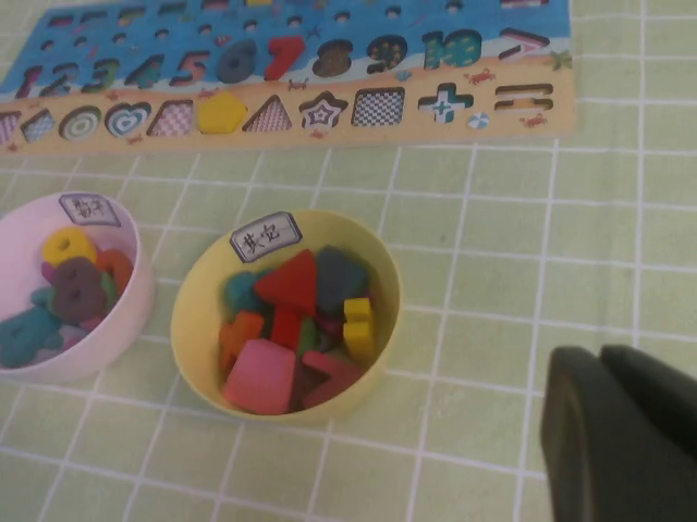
Q1. How far does the camera sit from the yellow bowl at (191, 315) (millimeters)?
A1. 353 millimetres

Q2. Relative to the camera, is the surface at (341, 385) nearer than the surface at (265, 112)?
A2. yes

Q3. Could you estimate how far the surface at (643, 250) is from the camera (millimeters)?
A3. 344 millimetres

Q4. Could you check which is nearer to the camera, the surface at (257, 443) or the surface at (598, 99)?
A4. the surface at (257, 443)

Q5. Distance of the surface at (130, 443) from the lens (millimeters)?
A5. 347 millimetres

